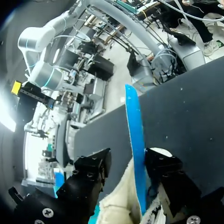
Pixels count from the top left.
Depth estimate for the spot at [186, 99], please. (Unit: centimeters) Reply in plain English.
The z-distance from the camera to the spot at [186, 99] is 14.5 cm.
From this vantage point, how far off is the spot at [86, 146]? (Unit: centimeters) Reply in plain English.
The depth of the spot at [86, 146] is 44.9 cm.
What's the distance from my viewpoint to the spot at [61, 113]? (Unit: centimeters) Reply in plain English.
The spot at [61, 113] sits 411.4 cm from the camera.
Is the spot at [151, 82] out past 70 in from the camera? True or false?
false
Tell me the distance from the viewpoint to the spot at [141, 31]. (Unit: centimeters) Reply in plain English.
Seen from the camera, the spot at [141, 31] lies at a depth of 57.6 cm.
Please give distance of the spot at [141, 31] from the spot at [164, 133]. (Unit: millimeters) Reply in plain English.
Going straight from the spot at [141, 31] to the spot at [164, 133] covers 821 mm.
